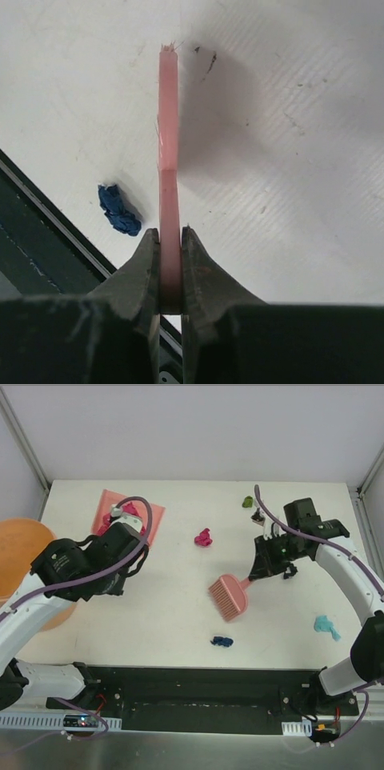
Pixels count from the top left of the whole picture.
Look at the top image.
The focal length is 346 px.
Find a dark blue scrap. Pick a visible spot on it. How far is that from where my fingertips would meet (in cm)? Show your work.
Where the fingertips would meet: pixel (172, 236), depth ~ 14.9 cm
Dark blue scrap: pixel (118, 209), depth ~ 33.6 cm
Forward = object depth - fingertip depth = 33.6 - 14.9 = 18.7 cm
Right of the fingertips ~ -5.4 cm
Down from the fingertips ~ -0.3 cm
Distance = sqrt(forward**2 + right**2 + down**2) = sqrt(18.7**2 + (-5.4)**2 + (-0.3)**2) = 19.5 cm
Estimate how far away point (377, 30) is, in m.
0.22
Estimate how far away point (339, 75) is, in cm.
23.9
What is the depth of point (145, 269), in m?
0.10
